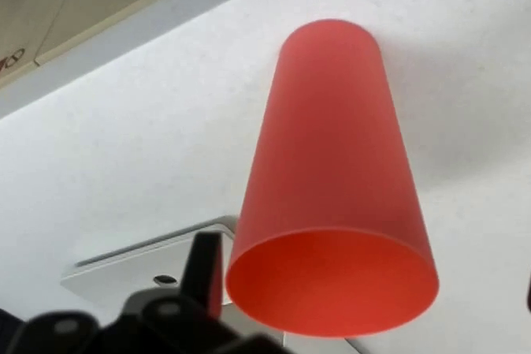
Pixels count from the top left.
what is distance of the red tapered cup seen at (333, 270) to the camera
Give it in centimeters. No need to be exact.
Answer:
I'd say 27 cm.
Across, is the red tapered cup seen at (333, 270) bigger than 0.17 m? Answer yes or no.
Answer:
no
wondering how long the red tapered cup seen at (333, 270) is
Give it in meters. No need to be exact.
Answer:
I'd put the red tapered cup seen at (333, 270) at 0.14 m.
